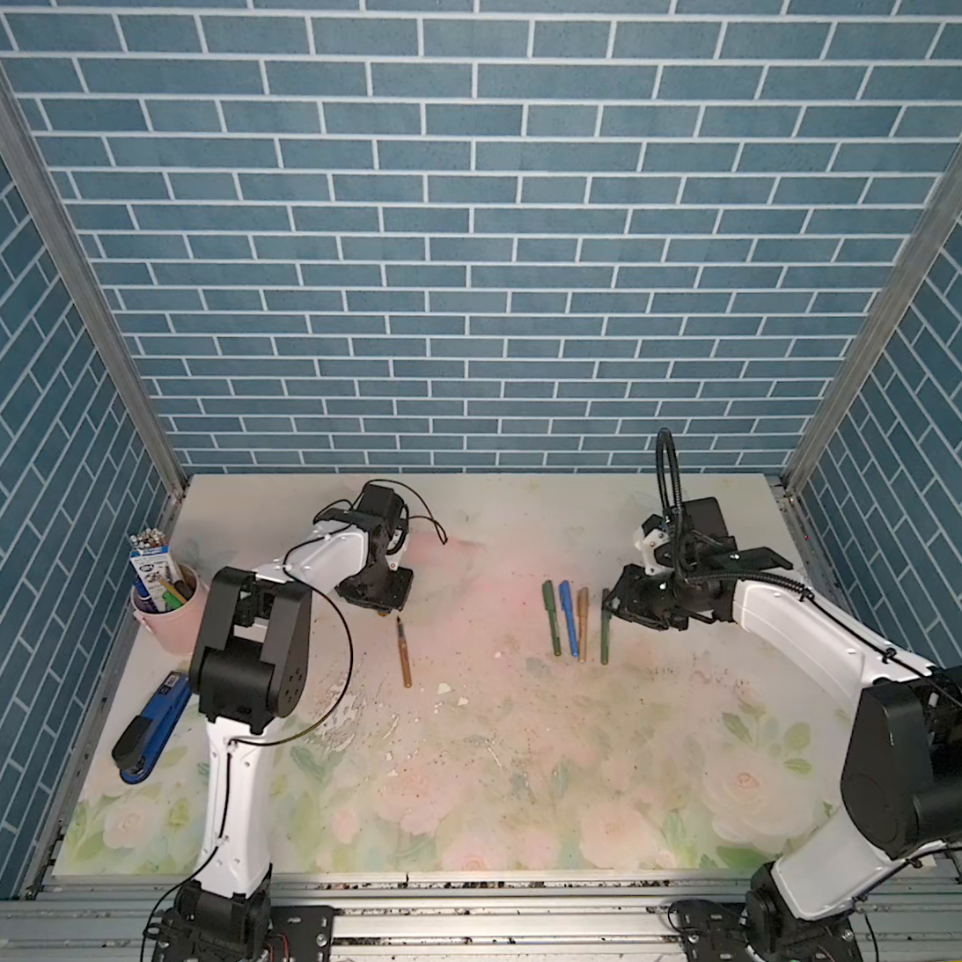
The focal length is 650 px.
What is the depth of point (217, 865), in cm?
63.7
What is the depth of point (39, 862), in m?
0.853
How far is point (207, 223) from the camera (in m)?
0.897
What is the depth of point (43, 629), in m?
0.877
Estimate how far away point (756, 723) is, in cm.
93.0
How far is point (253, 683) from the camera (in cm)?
58.7
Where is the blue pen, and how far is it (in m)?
(564, 591), 1.068 m
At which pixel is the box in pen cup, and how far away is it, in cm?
(150, 553), 87.0 cm
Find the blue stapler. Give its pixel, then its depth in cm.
(136, 751), 85.6 cm
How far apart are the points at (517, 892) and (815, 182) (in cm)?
100.5
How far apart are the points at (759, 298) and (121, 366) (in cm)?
101.0
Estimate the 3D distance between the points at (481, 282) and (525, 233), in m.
0.096
